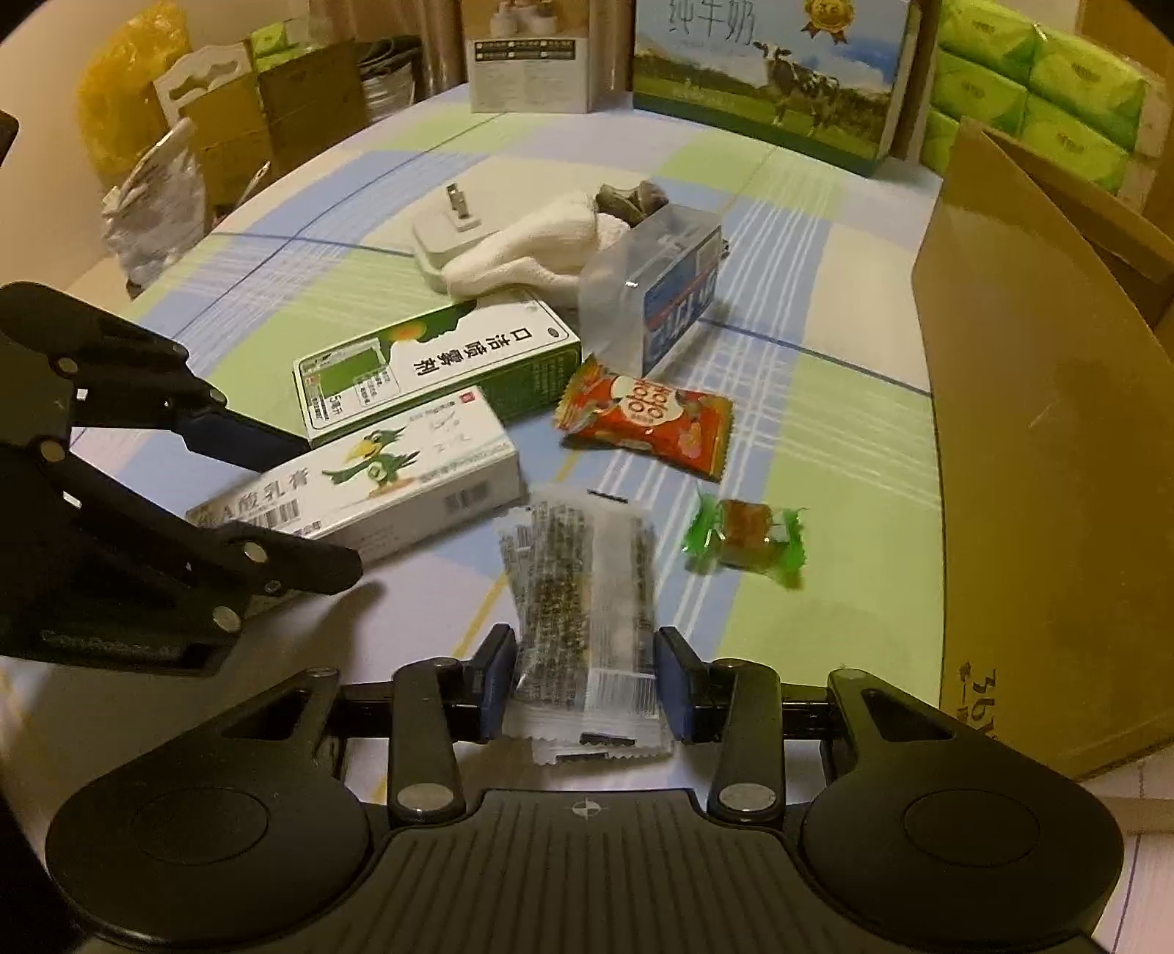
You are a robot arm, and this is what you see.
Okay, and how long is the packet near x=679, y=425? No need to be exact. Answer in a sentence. In the real world, the longest dimension of the packet near x=679, y=425 is about 0.07 m.
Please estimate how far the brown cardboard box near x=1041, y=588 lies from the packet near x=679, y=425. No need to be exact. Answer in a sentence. The vector from the brown cardboard box near x=1041, y=588 to the packet near x=679, y=425 has a length of 0.14 m.
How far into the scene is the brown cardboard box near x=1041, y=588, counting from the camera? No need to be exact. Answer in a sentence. In this image, the depth of the brown cardboard box near x=1041, y=588 is roughly 0.11 m.
